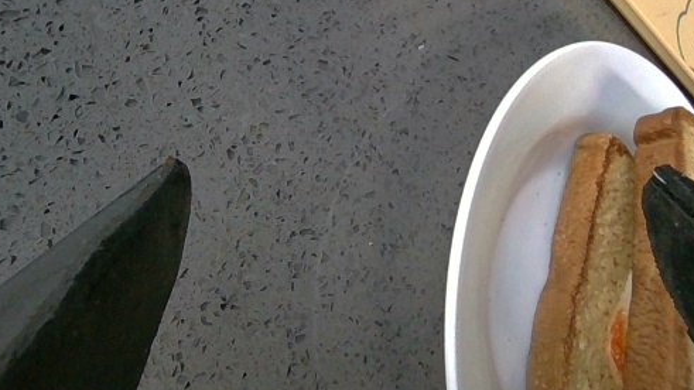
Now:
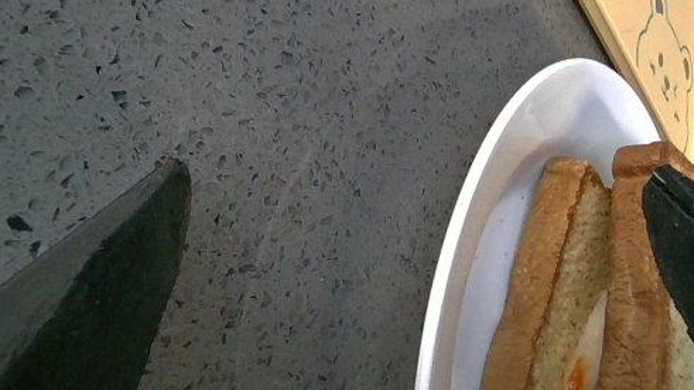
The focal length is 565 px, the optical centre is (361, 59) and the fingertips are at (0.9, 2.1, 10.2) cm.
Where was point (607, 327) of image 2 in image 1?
[634, 275]
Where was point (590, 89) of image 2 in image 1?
[605, 68]
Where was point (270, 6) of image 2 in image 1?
[305, 25]
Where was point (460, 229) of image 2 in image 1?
[472, 197]
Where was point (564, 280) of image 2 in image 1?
[599, 242]
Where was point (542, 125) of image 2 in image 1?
[557, 102]
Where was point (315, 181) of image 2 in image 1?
[357, 162]
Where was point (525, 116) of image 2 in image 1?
[534, 95]
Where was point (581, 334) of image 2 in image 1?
[622, 290]
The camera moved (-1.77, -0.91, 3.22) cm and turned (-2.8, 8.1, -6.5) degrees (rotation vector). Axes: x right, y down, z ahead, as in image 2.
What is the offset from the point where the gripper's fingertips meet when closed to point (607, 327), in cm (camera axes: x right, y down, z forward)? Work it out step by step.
In image 1: (634, 275)
Lens distortion: small
Corrected for the turn = (634, 275) rotated by (2.8, -8.1, 6.5) degrees = (515, 257)
Parallax in x = 515 - 607 = -92 px
Pixels from centre = 515 - 361 = 154 px
Depth = (focal length * move right - pixels from centre * move ahead) / parallax = (565 * (-1.77) - 154 * 3.22) / (-92) = (-1000.05 - 495.88) / (-92) = -1495.93 / (-92) = 16.3 cm
Right of the camera = (x - centre x) * depth / focal length = (607 - 361) * 16.3 / 565 = 7.1 cm
Down from the camera = (y - centre y) * depth / focal length = (327 - 59) * 16.3 / 565 = 7.7 cm
From the fingertips = (right, down, depth) - fingertips = (7.1, 7.7, 16.3) - (0.9, 2.1, 10.2) = (6.2, 5.6, 6.1) cm
Is that point where the fingertips would close? no
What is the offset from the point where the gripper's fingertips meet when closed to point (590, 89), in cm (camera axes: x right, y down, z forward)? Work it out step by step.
In image 1: (605, 68)
Lens distortion: small
Corrected for the turn = (605, 68) rotated by (2.8, -8.1, 6.5) degrees = (514, 62)
Parallax in x = 514 - 590 = -76 px
Pixels from centre = 514 - 361 = 153 px
Depth = (focal length * move right - pixels from centre * move ahead) / parallax = (565 * (-1.77) - 153 * 3.22) / (-76) = (-1000.05 - 492.66) / (-76) = -1492.71 / (-76) = 19.6 cm
Right of the camera = (x - centre x) * depth / focal length = (590 - 361) * 19.6 / 565 = 7.9 cm
Down from the camera = (y - centre y) * depth / focal length = (89 - 59) * 19.6 / 565 = 1.0 cm
From the fingertips = (right, down, depth) - fingertips = (7.9, 1.0, 19.6) - (0.9, 2.1, 10.2) = (7.0, -1.1, 9.4) cm
Is that point where the fingertips would close? no
